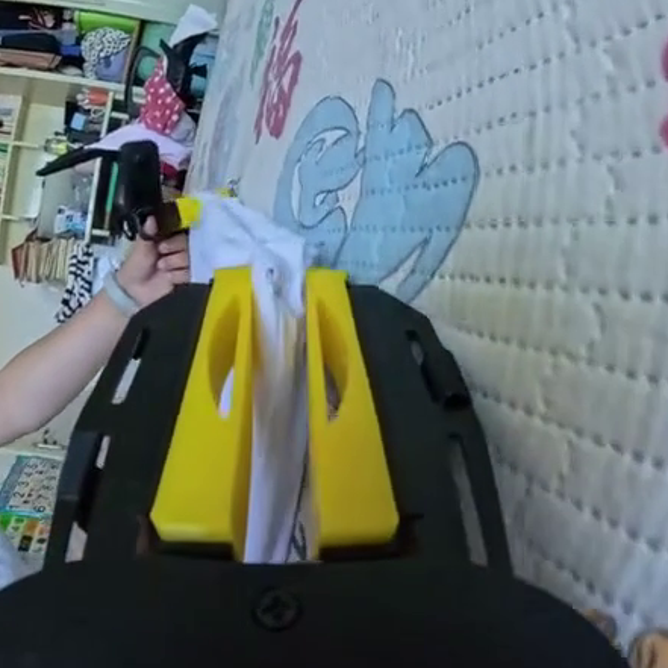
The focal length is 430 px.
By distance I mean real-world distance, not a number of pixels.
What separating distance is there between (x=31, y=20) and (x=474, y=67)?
9.809 feet

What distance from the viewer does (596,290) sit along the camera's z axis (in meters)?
0.08

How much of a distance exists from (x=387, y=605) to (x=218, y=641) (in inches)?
0.85

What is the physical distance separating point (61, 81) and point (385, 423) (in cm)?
269.5

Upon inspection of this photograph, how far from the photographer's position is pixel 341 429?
7.7 centimetres

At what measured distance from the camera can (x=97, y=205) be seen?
2.15 meters

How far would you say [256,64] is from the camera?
379 millimetres

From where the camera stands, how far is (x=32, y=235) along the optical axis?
2300 mm

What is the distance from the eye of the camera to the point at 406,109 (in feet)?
0.47

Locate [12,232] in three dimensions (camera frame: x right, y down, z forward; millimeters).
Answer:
(-2188, -649, 2323)

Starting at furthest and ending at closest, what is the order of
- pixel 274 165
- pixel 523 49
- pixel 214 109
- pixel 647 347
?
1. pixel 214 109
2. pixel 274 165
3. pixel 523 49
4. pixel 647 347

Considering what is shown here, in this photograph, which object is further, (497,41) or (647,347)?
(497,41)

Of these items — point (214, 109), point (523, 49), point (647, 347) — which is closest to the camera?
point (647, 347)

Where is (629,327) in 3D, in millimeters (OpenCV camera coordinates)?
(58, 0, 74)

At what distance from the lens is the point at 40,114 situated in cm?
215.0

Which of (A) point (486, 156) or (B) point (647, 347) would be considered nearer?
(B) point (647, 347)

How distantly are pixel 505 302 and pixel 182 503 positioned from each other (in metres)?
0.09

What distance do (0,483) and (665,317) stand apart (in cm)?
221.0

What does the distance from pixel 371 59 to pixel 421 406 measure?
0.16 meters

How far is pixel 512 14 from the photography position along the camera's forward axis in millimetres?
95

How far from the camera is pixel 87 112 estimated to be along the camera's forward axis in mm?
2059

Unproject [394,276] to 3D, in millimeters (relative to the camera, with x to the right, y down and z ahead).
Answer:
(21, -20, 147)

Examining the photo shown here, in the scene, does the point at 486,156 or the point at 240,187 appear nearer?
the point at 486,156
